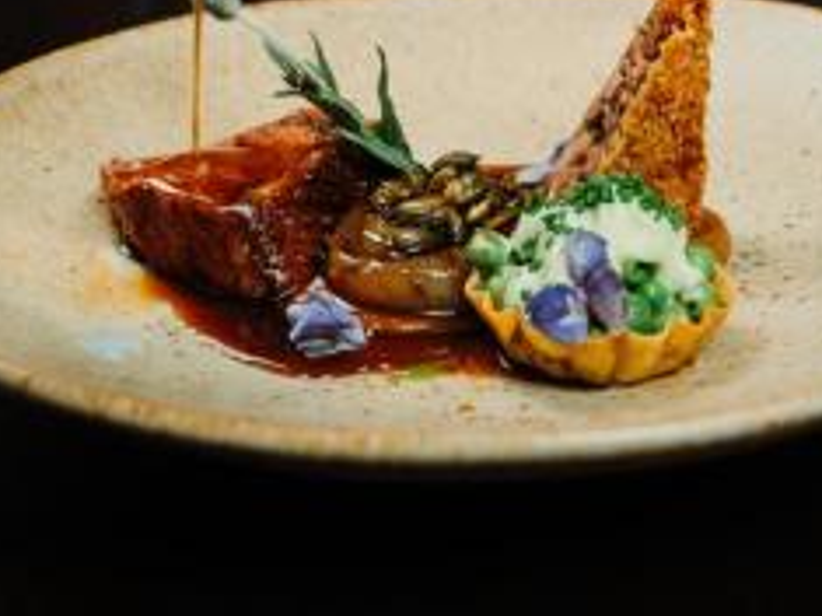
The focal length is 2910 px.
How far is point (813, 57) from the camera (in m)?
0.78
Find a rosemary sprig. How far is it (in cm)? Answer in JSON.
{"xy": [320, 82], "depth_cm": 70.4}
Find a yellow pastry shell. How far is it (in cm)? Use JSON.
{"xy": [603, 344], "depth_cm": 60.8}
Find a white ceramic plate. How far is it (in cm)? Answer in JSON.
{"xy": [806, 190], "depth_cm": 72.4}
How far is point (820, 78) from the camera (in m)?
0.77
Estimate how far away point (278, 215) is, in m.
0.68
